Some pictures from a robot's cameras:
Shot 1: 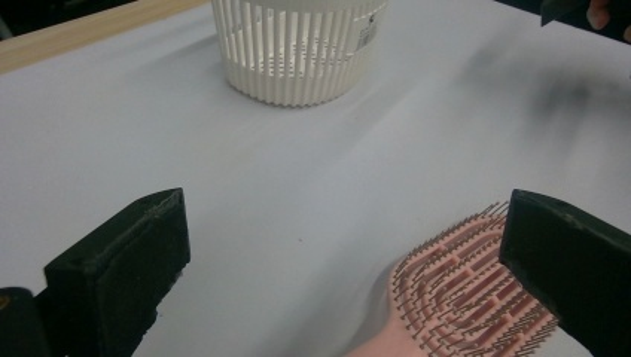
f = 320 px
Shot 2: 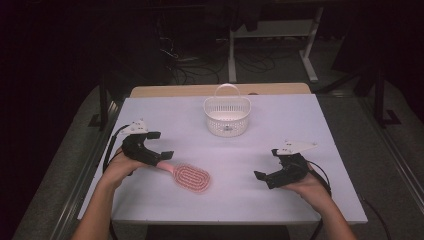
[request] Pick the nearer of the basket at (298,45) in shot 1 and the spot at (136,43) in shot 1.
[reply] basket at (298,45) in shot 1
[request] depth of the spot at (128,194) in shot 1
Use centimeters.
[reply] 20.7
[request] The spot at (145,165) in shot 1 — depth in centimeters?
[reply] 22.3
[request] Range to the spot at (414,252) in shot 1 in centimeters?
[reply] 20.0
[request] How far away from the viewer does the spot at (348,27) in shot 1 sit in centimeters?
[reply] 23.1
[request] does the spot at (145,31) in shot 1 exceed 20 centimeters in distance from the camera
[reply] Yes
